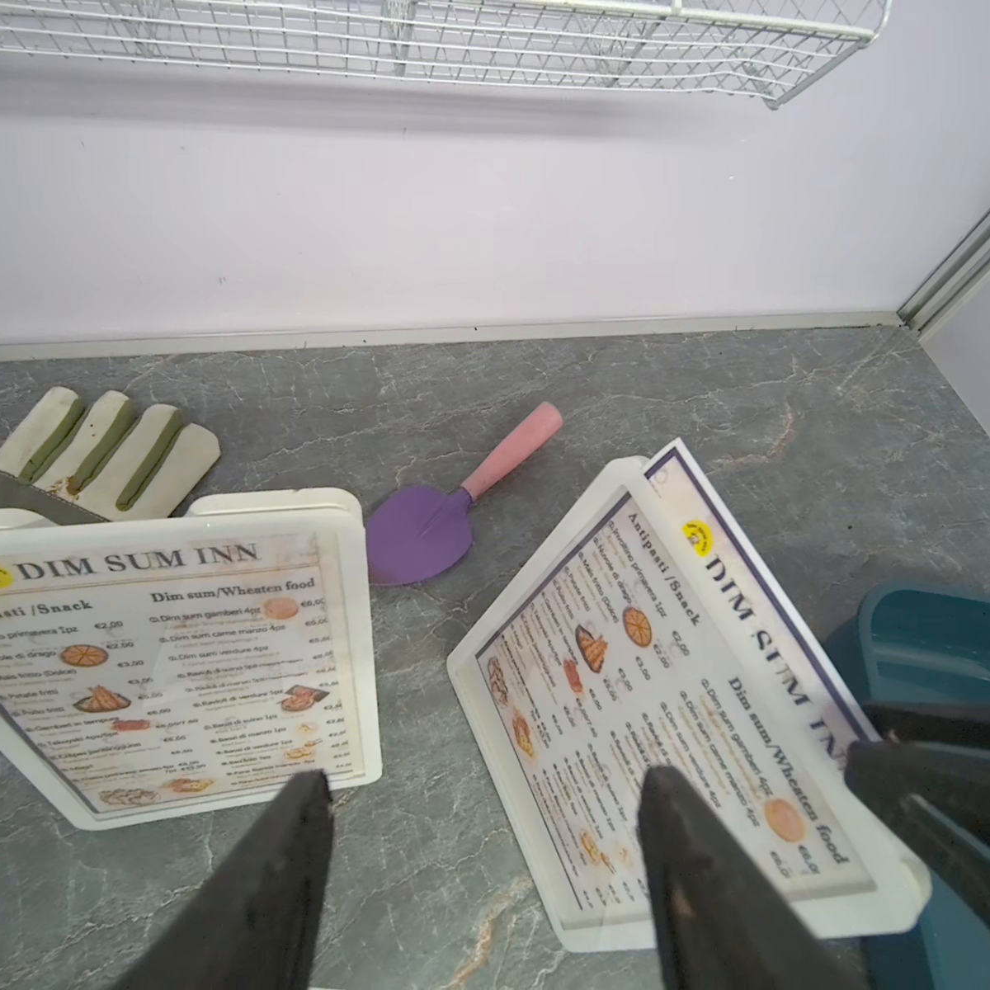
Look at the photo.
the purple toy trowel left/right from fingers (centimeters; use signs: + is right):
-4.1
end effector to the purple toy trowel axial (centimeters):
31.2
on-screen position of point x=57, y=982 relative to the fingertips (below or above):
below
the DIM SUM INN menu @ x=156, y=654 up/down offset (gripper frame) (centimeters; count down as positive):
7.4
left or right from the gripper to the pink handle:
right
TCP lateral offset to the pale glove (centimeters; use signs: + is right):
-29.7
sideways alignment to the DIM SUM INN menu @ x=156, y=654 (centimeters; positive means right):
-13.2
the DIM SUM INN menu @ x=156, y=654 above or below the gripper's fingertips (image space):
above
